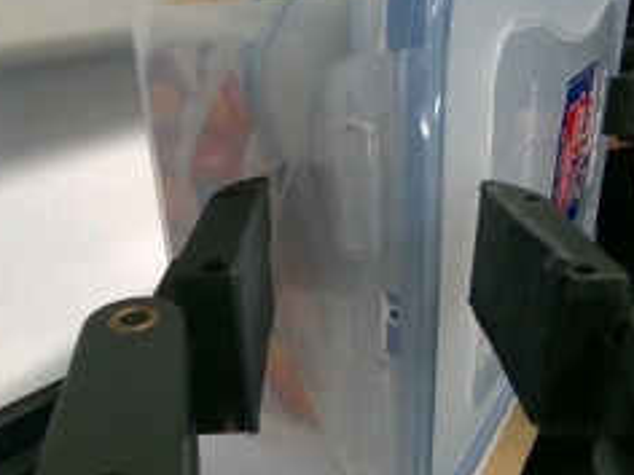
Let me know the depth of the box at (436, 122).
Answer: 101 millimetres.
Let me know the depth of the surface at (361, 309).
Answer: 124 millimetres.
Let me know the depth of the surface at (114, 355).
Answer: 70 millimetres.
